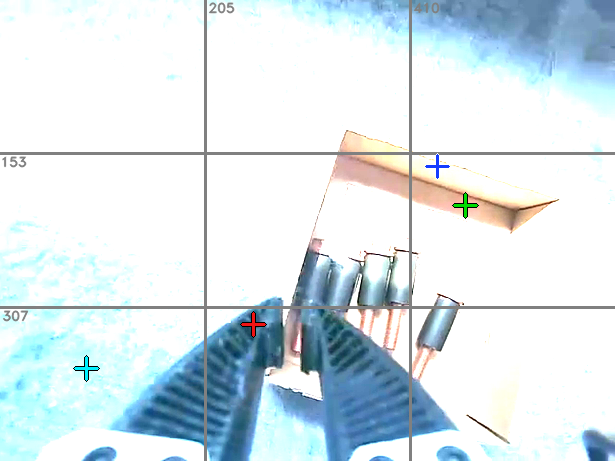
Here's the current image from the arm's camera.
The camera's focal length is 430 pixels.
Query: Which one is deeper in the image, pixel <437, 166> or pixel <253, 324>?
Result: pixel <437, 166>
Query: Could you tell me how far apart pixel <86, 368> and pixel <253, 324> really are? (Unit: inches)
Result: around 8.7 inches
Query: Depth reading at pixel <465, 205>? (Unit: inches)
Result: around 12.3 inches
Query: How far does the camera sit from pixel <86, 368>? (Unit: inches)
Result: around 11.0 inches
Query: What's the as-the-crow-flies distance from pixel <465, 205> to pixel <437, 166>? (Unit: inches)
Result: around 2.0 inches
